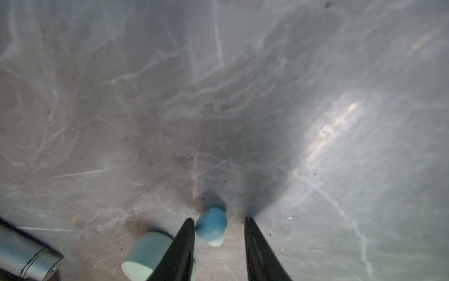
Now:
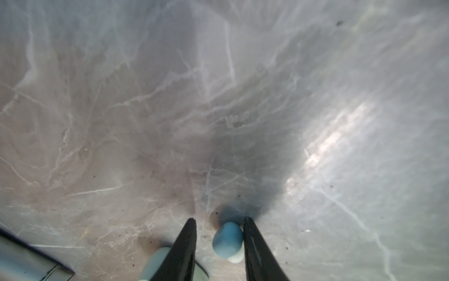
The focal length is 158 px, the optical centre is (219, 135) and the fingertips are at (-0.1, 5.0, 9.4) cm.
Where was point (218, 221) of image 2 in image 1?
[204, 207]
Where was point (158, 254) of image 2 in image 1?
[146, 239]
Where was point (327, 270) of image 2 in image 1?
[308, 256]
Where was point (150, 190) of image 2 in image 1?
[137, 173]
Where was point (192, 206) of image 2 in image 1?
[179, 191]
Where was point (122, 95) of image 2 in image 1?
[108, 73]
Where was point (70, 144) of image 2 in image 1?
[56, 124]
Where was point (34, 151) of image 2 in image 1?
[19, 130]
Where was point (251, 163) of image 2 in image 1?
[238, 148]
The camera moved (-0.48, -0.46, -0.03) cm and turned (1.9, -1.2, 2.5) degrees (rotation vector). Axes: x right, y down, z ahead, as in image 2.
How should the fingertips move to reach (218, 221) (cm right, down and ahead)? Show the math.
In image 1: (204, 207)
Lens distortion: small
Corrected for the turn = (204, 207) rotated by (-1.9, 1.2, -2.5) degrees = (210, 214)
Shift in x = 210 - 218 = -8 px, too small to triangulate
Depth: about 10.1 cm
Right of the camera: about -0.1 cm
Down from the camera: about 5.2 cm
From the fingertips = (right, down, depth) - fingertips = (-0.1, 5.2, 10.1) - (-0.1, 5.0, 9.4) = (0.0, 0.2, 0.7) cm
Between the fingers? maybe
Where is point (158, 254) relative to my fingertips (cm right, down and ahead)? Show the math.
In image 1: (146, 239)
Lens distortion: small
Corrected for the turn = (146, 239) rotated by (-1.9, 1.2, -2.5) degrees = (153, 249)
Shift in x = 153 - 158 = -5 px, too small to triangulate
Depth: about 12.1 cm
Right of the camera: about -4.7 cm
Down from the camera: about 8.6 cm
From the fingertips = (right, down, depth) - fingertips = (-4.7, 8.6, 12.1) - (-0.1, 5.0, 9.4) = (-4.6, 3.6, 2.7) cm
Between the fingers? no
